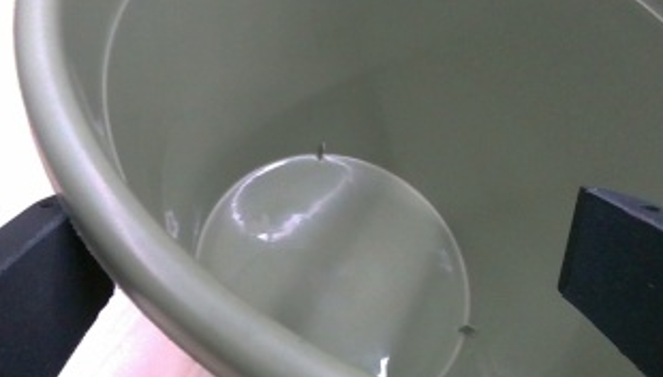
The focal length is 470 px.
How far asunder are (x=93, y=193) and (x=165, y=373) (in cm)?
20.0

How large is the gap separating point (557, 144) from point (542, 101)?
0.02 metres

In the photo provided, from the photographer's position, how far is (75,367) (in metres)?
0.23

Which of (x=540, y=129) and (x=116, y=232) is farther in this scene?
(x=540, y=129)

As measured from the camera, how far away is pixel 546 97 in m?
0.19

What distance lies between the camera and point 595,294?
0.09 metres

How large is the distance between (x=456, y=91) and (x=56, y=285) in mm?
176

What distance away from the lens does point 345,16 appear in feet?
0.62

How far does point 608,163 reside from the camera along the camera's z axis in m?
0.18

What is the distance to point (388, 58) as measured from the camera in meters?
0.20

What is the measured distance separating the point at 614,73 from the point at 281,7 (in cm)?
12.8

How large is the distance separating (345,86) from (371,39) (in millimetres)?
23

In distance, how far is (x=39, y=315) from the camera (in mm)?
63

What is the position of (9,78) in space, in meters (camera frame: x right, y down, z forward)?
(-0.229, -0.078, 0.309)

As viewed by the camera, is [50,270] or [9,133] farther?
[9,133]

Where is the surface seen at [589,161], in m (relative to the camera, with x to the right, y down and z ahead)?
(0.098, -0.010, 0.185)

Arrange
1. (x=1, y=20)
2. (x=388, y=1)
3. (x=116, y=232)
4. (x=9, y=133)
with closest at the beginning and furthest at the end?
(x=116, y=232) < (x=388, y=1) < (x=9, y=133) < (x=1, y=20)

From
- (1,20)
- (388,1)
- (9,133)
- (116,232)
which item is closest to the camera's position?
(116,232)

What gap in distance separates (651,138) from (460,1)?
0.281ft

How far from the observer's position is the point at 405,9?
7.54 inches

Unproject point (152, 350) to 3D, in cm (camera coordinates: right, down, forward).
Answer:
(-9.4, 8.5, 23.9)

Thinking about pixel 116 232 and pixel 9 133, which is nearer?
pixel 116 232

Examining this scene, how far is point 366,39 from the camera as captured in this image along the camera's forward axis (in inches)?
7.74
